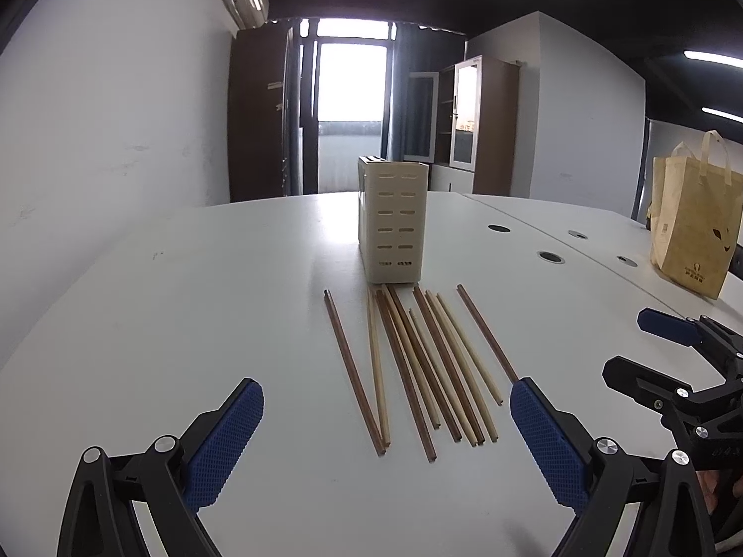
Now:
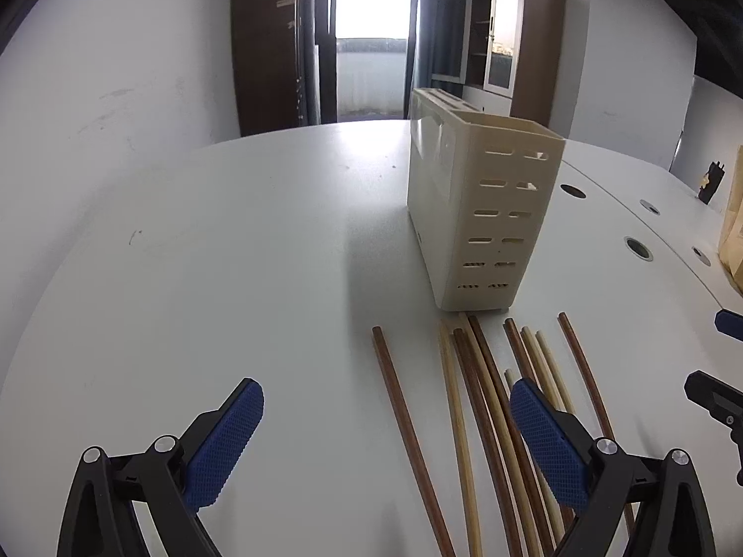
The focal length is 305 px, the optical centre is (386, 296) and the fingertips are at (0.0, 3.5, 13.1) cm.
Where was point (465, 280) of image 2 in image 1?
[381, 259]
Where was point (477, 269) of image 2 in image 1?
[387, 250]
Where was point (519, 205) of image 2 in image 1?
[405, 206]
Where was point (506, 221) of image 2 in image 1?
[399, 217]
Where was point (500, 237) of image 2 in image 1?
[397, 228]
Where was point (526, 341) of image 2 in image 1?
[429, 301]
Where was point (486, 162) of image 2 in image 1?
[380, 182]
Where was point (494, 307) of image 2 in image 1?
[406, 281]
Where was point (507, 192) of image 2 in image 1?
[395, 198]
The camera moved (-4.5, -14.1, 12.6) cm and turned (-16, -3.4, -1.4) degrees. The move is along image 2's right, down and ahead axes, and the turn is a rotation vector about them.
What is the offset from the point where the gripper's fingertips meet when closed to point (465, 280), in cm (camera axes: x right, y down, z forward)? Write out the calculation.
Same point in image 1: (381, 259)
Lens distortion: small
Corrected for the turn = (381, 259) rotated by (16, 3.4, 1.4) degrees = (402, 167)
Shift in y = 167 - 280 = -113 px
Pixels from centre = 167 - 296 = -129 px
Depth = (focal length * move down - pixels from centre * move ahead) / shift = (305 * (-14.1) - (-129) * 12.6) / (-113) = (-4300.5 - (-1625.4)) / (-113) = -2675.1 / (-113) = 23.7 cm
Right of the camera = (x - centre x) * depth / focal length = (465 - 386) * 23.7 / 305 = 6.1 cm
Down from the camera = (y - centre y) * depth / focal length = (280 - 296) * 23.7 / 305 = -1.2 cm
From the fingertips = (right, down, depth) - fingertips = (6.1, -1.2, 23.7) - (0.0, 3.5, 13.1) = (6.1, -4.7, 10.6) cm
Between the fingers? no
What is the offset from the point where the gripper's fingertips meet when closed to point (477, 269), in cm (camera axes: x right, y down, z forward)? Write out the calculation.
Same point in image 1: (387, 250)
Lens distortion: small
Corrected for the turn = (387, 250) rotated by (16, 3.4, 1.4) degrees = (408, 157)
Shift in y = 157 - 269 = -112 px
Pixels from centre = 157 - 296 = -139 px
Depth = (focal length * move down - pixels from centre * move ahead) / shift = (305 * (-14.1) - (-139) * 12.6) / (-112) = (-4300.5 - (-1751.4)) / (-112) = -2549.1 / (-112) = 22.8 cm
Right of the camera ~ 7.0 cm
Down from the camera ~ -2.1 cm
From the fingertips = (right, down, depth) - fingertips = (7.0, -2.1, 22.8) - (0.0, 3.5, 13.1) = (7.0, -5.6, 9.7) cm
Between the fingers? no
